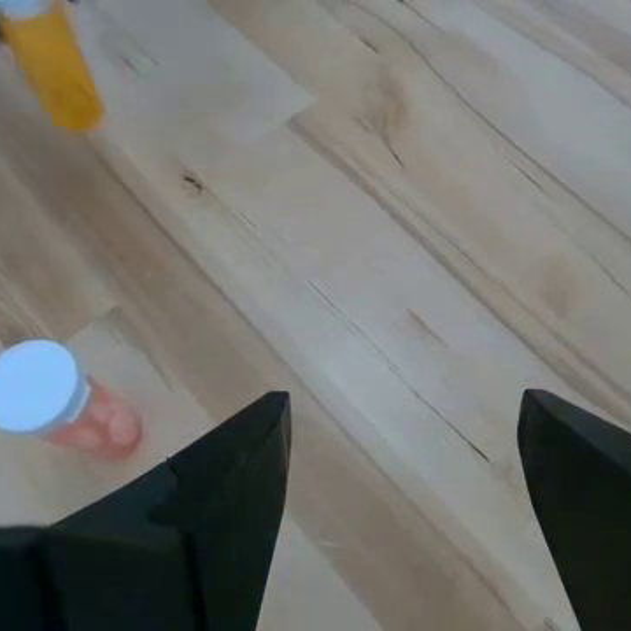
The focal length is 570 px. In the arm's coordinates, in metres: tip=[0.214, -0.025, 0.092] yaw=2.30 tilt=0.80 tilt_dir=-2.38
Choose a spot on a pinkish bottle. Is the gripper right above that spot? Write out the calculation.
Pinkish bottle: at (49, 402)
Spot straight below the gripper: (390, 495)
Gap right in the image ≈ -0.094 m
Gap up in the image ≈ 0.015 m
Image right, in the arm's axes = (cos(yaw), sin(yaw)) = (cos(2.30), sin(2.30)) = (-0.666, 0.746)
Image up, in the arm's axes = (-sin(yaw), cos(yaw)) = (-0.746, -0.666)
Move = gap right * image right + gap up * image up = -0.094 * (-0.666, 0.746) + 0.015 * (-0.746, -0.666) = (0.051, -0.080) m
Target = tip + move = (0.214, -0.025) + (0.051, -0.080) = (0.265, -0.105) m
Distance to move = sqrt(0.051^2 + (-0.080)^2) = 0.095 m
Lined up (within 0.02 m)? 0.095 >= 0.02, so no
